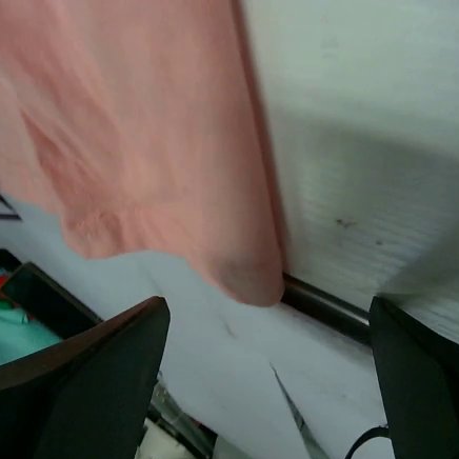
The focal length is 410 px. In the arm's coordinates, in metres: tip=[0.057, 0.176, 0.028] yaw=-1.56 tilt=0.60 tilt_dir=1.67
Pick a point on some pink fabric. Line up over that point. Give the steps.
Pink fabric: at (102, 111)
Going straight down, the gripper lands at: (299, 267)
Error right in the picture: about -0.094 m
Error up in the picture: about 0.034 m
Picture right, in the arm's axes = (cos(yaw), sin(yaw)) = (cos(-1.56), sin(-1.56)) = (0.011, -1.000)
Picture up, in the arm's axes = (-sin(yaw), cos(yaw)) = (1.000, 0.011)
Move = error right * picture right + error up * picture up = -0.094 * (0.011, -1.000) + 0.034 * (1.000, 0.011) = (0.033, 0.094) m
Goal = tip + move = (0.057, 0.176) + (0.033, 0.094) = (0.090, 0.270) m
Length of the move = sqrt(0.033^2 + 0.094^2) = 0.100 m
Lined up before the move (within 0.02 m)? 0.100 >= 0.02, so no
